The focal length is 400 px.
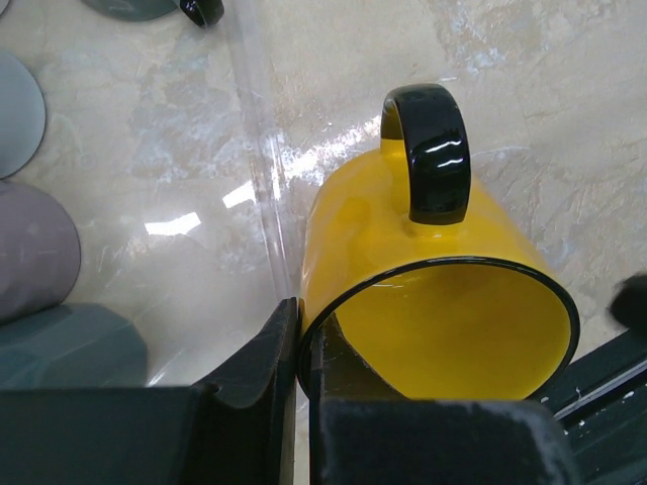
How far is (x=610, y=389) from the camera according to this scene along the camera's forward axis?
294mm

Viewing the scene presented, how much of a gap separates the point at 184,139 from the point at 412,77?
15.9cm

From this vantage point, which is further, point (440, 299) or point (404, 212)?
point (440, 299)

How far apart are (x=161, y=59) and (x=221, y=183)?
0.088m

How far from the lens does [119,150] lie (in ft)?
0.828

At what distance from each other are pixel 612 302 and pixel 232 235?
283mm

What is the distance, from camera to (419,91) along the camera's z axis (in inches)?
4.00

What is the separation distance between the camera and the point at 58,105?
247mm

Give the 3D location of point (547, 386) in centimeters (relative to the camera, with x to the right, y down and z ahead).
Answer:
(7.4, 4.8, 13.3)

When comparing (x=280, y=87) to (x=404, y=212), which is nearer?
(x=404, y=212)

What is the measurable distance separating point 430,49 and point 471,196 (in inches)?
7.29

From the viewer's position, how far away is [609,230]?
28.8 cm

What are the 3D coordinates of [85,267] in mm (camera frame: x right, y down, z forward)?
(-159, 14, 254)

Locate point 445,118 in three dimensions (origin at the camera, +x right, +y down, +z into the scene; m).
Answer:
(0.028, -0.031, 0.094)

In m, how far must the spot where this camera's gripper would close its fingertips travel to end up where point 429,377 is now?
0.055

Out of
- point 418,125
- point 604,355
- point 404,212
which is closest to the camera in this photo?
point 418,125

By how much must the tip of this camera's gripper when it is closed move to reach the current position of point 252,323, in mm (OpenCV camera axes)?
(-44, 28, 118)

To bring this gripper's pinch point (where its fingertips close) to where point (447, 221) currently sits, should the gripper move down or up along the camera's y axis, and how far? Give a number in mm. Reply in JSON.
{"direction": "up", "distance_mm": 31}

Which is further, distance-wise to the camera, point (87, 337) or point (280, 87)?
point (280, 87)

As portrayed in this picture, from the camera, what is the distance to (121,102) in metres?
0.251

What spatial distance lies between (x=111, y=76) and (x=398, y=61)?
188 millimetres

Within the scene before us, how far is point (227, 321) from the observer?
265 millimetres

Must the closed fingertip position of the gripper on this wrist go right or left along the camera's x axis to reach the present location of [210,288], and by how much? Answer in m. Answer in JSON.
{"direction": "left", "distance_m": 0.071}

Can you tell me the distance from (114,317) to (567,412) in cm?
32.9

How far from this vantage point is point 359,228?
123 mm

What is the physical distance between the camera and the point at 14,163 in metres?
0.240

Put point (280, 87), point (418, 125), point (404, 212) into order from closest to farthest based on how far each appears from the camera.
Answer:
1. point (418, 125)
2. point (404, 212)
3. point (280, 87)
